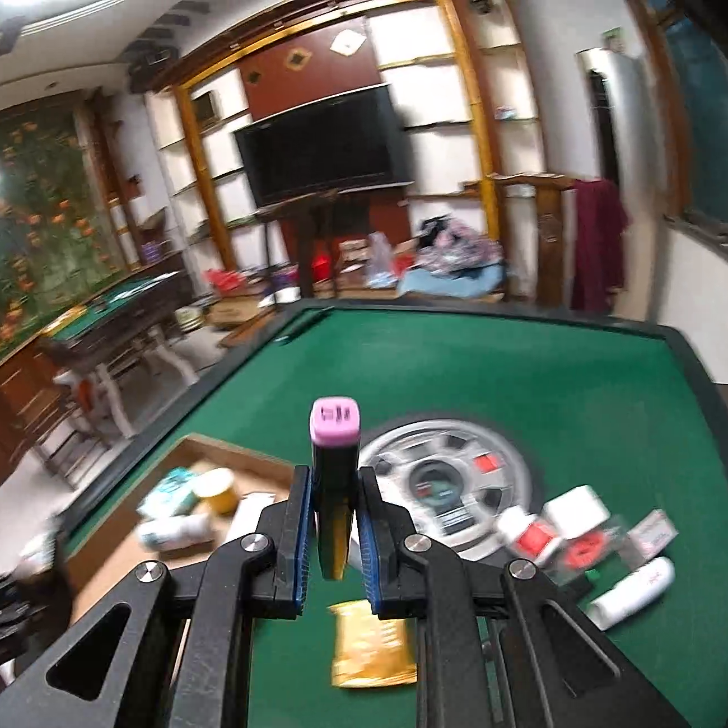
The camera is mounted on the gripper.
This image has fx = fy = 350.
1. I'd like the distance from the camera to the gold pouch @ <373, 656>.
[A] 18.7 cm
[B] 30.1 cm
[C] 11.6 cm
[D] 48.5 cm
A
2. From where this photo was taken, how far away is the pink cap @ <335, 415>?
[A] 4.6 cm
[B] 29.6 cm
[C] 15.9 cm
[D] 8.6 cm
D
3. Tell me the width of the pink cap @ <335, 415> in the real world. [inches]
0.5 in
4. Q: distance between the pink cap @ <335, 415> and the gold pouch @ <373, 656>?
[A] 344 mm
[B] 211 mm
B
